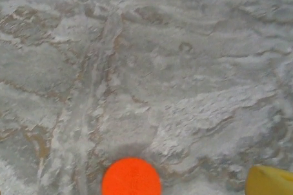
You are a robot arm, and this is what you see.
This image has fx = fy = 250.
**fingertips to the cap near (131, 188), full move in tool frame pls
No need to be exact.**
right by 0.01 m / down by 0.10 m / forward by 0.08 m

